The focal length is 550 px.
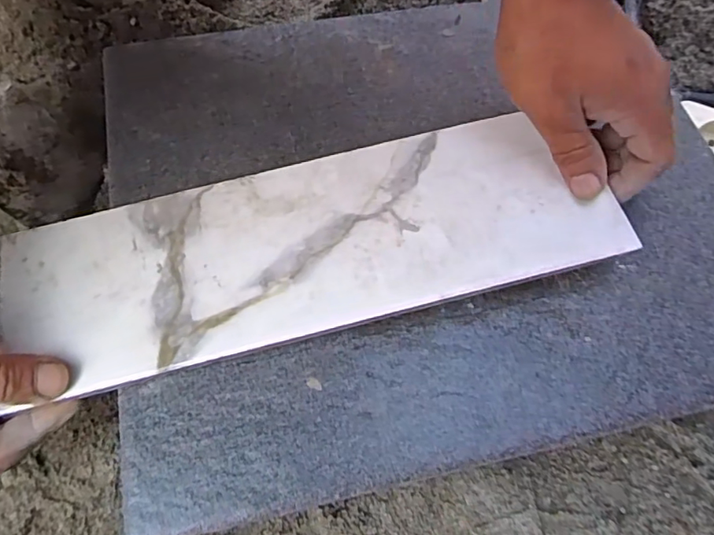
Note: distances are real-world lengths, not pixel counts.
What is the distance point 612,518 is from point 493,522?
0.070 metres

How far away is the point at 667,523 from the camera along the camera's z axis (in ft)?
1.043

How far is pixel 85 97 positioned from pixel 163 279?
21.3 cm

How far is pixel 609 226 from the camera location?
31.4cm

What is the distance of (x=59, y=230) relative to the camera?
0.328 meters

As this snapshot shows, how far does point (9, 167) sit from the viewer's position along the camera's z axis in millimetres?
423

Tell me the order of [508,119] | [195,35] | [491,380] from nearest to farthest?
[491,380], [508,119], [195,35]

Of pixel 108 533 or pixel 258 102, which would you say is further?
pixel 258 102

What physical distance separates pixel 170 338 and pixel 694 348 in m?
0.289

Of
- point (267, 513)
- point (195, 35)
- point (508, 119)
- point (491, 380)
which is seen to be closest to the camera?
point (267, 513)

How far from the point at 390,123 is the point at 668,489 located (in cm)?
28.5

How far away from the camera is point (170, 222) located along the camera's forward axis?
32.7 centimetres

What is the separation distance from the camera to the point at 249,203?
1.086 feet

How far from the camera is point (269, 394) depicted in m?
0.294

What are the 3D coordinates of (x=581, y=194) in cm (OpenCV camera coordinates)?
(12.7, -4.1, 31.6)

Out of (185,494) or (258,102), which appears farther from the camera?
(258,102)

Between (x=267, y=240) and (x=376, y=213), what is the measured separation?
6.6 cm

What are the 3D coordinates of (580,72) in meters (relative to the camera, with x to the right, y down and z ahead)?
(0.112, -0.097, 0.279)

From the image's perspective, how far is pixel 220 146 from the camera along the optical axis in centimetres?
36.7

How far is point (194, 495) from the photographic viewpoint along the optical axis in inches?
10.64

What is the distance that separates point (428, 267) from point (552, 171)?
0.099m

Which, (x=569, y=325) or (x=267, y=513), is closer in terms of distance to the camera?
(x=267, y=513)

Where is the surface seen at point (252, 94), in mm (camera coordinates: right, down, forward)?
(-74, -123, 390)
